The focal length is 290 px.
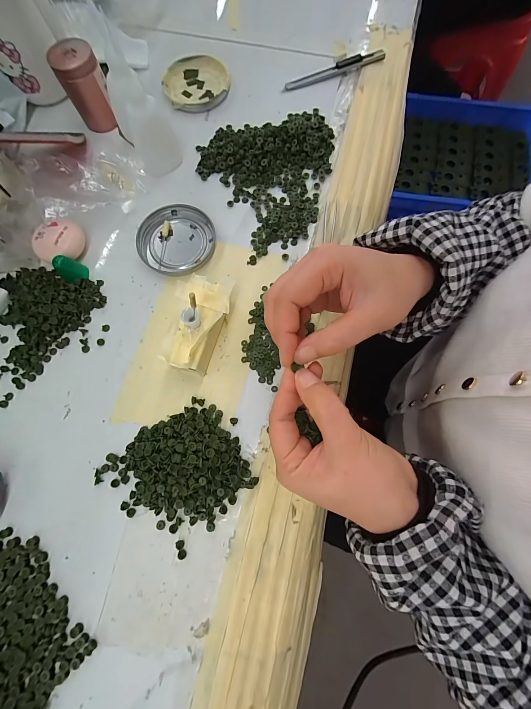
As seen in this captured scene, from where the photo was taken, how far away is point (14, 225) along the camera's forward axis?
0.313 meters

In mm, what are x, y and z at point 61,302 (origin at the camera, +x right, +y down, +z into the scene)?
(-197, -50, 283)

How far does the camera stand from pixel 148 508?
0.811 ft

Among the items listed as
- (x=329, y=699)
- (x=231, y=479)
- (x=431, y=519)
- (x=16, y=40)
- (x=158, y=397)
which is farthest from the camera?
(x=329, y=699)

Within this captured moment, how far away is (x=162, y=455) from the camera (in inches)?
9.67

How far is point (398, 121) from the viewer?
336mm

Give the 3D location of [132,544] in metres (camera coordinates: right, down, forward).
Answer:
(-0.109, 0.156, 0.241)

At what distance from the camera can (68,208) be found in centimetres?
29.6

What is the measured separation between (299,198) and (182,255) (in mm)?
140

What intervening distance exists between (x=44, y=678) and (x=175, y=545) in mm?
124

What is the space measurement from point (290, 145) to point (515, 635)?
442 millimetres

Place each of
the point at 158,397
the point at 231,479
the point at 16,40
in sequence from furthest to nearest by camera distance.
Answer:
the point at 16,40 → the point at 158,397 → the point at 231,479

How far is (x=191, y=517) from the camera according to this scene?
0.795 feet

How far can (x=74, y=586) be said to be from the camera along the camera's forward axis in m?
0.234

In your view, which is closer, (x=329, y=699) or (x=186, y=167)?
(x=186, y=167)

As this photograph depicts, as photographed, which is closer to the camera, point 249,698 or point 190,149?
point 249,698

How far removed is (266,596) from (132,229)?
0.360 meters

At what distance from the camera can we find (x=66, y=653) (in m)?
0.219

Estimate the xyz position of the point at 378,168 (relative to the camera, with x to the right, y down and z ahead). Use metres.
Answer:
(0.123, -0.203, 0.319)

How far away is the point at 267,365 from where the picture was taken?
273mm

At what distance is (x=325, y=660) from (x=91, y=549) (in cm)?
104.1

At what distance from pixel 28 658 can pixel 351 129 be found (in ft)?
1.871

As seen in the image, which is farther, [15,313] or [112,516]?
[15,313]
